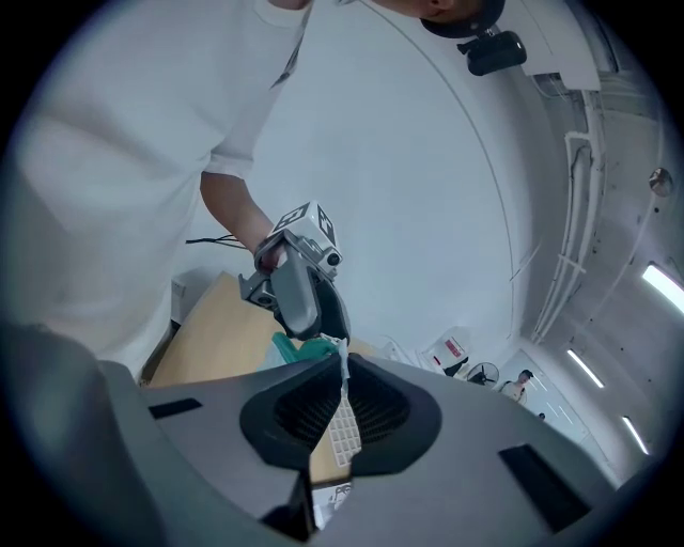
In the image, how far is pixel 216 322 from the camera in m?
0.387

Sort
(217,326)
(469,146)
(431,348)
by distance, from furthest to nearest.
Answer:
(431,348)
(469,146)
(217,326)

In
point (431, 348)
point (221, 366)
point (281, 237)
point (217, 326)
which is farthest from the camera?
point (431, 348)

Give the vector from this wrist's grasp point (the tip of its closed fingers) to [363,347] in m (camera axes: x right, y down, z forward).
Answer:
(0.124, 0.385, 0.808)

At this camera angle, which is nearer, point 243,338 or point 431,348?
point 243,338

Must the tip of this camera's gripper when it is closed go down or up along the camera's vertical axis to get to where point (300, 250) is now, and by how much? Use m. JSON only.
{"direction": "up", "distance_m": 0.082}

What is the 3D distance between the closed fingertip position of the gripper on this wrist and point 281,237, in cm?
14.2

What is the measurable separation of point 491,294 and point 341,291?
5.486ft

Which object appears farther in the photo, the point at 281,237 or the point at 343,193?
the point at 343,193

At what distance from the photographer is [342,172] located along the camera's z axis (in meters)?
0.610

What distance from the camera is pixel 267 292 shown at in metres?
0.193

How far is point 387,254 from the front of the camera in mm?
853

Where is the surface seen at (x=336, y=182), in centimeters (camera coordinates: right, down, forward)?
(-3.4, -39.0, 62.5)

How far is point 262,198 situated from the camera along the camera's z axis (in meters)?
0.585

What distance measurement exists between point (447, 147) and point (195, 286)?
1499 mm

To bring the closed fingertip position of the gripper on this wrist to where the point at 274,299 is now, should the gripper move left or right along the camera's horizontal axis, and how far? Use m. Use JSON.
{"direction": "left", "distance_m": 0.085}

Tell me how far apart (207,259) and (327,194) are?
62.8 cm

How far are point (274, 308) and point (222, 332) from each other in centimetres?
32.4

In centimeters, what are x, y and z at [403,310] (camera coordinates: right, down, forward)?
(42.4, 25.6, 110.6)

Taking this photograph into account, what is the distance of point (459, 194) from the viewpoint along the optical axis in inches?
30.31

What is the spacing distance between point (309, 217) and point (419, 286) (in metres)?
1.015

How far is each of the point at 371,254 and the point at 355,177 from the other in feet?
1.250

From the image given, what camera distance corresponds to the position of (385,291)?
0.972 m

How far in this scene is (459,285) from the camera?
1.147 meters

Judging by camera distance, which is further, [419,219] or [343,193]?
[419,219]

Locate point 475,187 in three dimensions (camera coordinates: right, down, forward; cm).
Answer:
(80.8, -54.0, 76.4)

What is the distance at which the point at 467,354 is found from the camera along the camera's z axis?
1.254 metres
